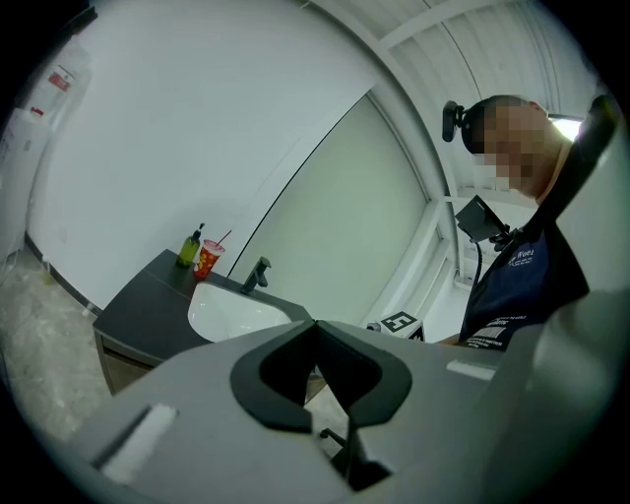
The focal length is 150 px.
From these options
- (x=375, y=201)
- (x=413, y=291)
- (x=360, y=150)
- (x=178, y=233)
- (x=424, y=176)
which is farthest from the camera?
(x=413, y=291)

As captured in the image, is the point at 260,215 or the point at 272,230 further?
the point at 272,230

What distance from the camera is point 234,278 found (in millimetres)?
846

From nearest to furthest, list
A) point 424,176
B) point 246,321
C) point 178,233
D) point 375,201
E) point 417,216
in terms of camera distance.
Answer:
1. point 246,321
2. point 178,233
3. point 375,201
4. point 424,176
5. point 417,216

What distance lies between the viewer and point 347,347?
7.0cm

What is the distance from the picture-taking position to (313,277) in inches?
44.33

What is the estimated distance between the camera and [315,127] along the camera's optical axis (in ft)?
2.321

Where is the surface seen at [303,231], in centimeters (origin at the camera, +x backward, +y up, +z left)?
(-99.1, 11.9, 7.1)

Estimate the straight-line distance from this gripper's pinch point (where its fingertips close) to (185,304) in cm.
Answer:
44.9

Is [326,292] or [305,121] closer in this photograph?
[305,121]

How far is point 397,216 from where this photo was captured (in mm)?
1445

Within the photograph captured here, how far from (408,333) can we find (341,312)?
1.324m

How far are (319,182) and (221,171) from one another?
1.972 ft

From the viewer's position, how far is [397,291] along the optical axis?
5.129 feet

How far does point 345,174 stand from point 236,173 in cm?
75.3

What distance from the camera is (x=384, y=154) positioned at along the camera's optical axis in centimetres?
116.4

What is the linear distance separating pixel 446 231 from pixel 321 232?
2.422m

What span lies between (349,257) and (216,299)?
1038mm

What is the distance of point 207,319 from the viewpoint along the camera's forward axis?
1.148 feet

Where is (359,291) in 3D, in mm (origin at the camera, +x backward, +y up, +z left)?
(-1457, -437, -467)

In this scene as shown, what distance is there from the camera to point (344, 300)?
1.379 metres

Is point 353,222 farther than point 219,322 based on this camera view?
Yes

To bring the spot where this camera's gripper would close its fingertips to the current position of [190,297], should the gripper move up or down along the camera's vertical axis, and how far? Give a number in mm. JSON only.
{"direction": "down", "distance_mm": 97}

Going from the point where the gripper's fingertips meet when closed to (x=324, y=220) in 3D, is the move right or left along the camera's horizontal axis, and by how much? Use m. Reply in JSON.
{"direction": "right", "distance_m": 0.064}

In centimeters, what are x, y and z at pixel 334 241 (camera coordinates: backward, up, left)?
(-113.0, 6.0, -15.3)

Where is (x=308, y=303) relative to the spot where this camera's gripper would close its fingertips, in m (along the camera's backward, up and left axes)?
(-1.067, -0.393, 0.055)

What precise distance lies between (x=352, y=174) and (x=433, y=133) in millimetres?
1028
